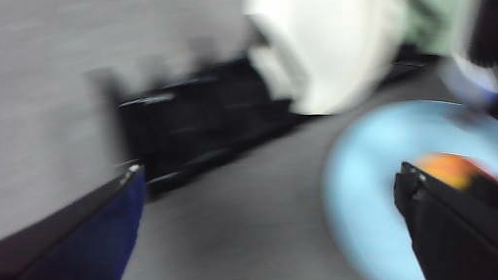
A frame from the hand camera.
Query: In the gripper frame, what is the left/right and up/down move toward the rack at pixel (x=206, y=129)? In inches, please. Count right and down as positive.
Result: -2.7, 5.2
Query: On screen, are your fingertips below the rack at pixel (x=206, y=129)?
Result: yes
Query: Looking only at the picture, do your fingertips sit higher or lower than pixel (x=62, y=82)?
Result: lower
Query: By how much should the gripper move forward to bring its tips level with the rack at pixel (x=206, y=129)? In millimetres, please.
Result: 309
